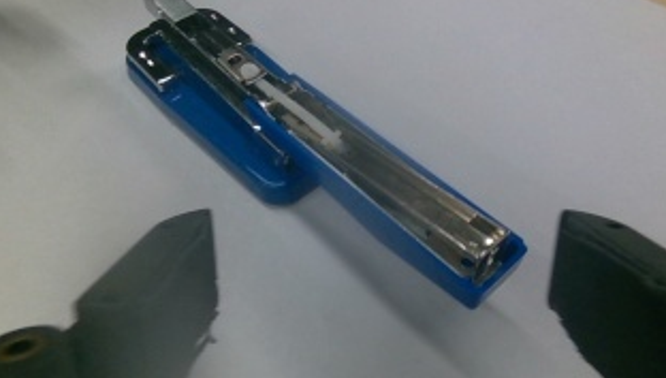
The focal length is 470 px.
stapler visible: True
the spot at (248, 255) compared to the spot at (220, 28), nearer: The spot at (248, 255)
